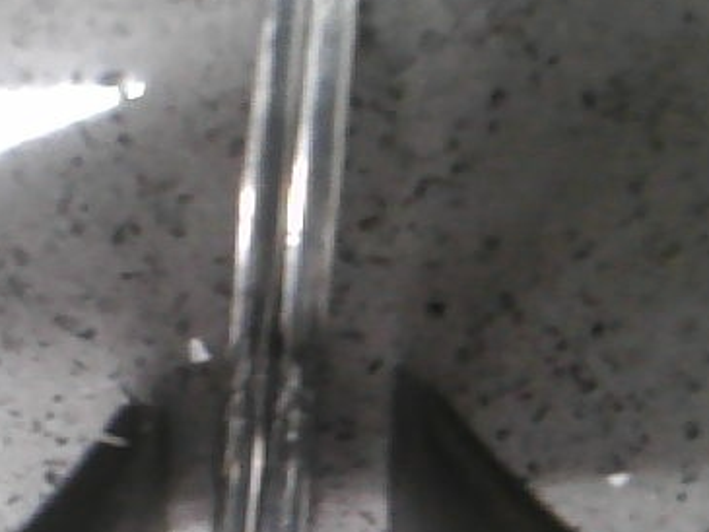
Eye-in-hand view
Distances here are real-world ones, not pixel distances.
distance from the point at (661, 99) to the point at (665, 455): 1.9 in
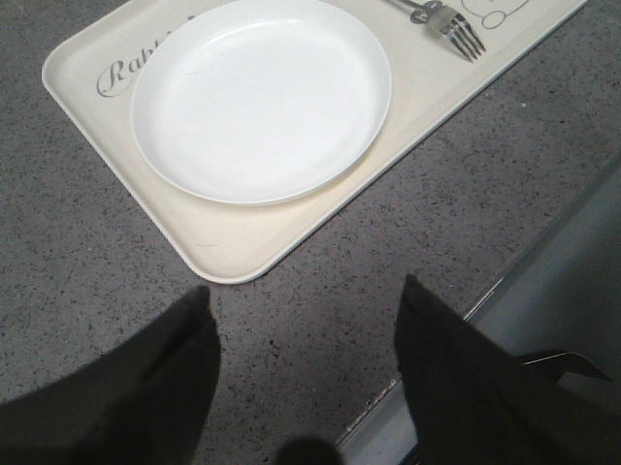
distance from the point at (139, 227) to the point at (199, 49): 5.9 in
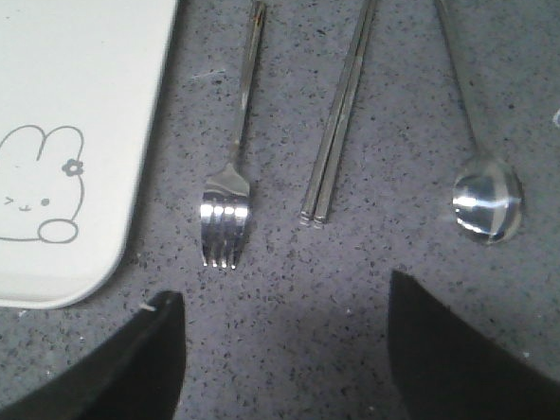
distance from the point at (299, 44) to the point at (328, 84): 1.4 in
